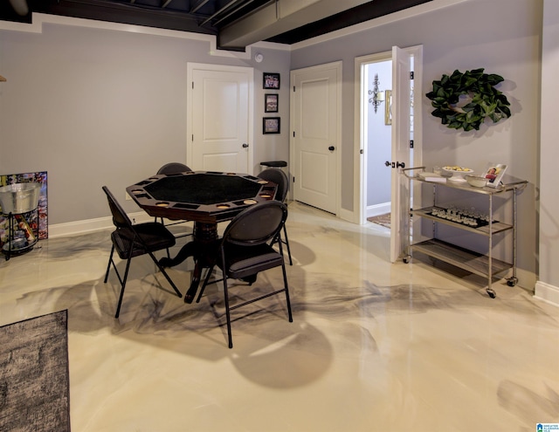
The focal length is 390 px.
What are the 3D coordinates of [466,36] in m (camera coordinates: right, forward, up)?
(1.69, 3.55, 1.62)

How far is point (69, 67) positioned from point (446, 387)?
4954 millimetres

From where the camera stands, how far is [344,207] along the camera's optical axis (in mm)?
5582

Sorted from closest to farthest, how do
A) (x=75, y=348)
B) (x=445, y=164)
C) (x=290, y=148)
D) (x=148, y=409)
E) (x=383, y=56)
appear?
(x=148, y=409) → (x=75, y=348) → (x=445, y=164) → (x=383, y=56) → (x=290, y=148)

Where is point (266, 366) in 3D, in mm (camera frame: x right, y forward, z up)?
(-74, 2297, -874)

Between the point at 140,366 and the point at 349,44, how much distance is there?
14.8 ft

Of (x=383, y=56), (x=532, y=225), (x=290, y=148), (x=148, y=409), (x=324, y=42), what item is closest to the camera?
(x=148, y=409)

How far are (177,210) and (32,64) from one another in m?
3.16

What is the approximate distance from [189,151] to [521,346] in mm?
4533

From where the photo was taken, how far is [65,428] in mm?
1834

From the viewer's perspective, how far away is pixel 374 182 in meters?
5.71

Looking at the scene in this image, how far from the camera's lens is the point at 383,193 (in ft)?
19.1

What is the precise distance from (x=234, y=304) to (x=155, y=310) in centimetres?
59

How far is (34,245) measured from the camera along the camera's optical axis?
446 cm

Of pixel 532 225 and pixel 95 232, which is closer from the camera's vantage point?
pixel 532 225

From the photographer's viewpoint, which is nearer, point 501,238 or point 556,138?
point 556,138

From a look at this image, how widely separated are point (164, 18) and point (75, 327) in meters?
4.07

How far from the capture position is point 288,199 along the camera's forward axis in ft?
22.0

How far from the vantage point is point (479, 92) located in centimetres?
333

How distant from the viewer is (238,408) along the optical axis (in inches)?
77.2

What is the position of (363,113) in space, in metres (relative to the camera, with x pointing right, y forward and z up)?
(1.09, 5.10, 1.32)

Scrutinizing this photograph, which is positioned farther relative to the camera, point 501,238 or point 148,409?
point 501,238

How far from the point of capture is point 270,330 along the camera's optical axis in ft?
8.79
